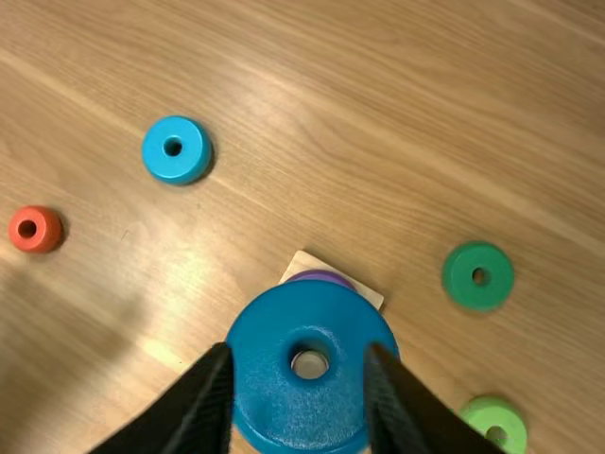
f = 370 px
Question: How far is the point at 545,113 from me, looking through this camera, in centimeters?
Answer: 33.0

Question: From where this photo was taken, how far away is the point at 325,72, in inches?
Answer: 13.6

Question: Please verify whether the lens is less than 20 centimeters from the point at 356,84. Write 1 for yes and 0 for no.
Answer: 0

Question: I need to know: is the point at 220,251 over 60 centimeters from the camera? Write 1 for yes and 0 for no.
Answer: 0

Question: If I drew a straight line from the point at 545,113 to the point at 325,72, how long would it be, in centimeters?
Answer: 20.4

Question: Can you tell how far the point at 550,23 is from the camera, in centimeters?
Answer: 33.6

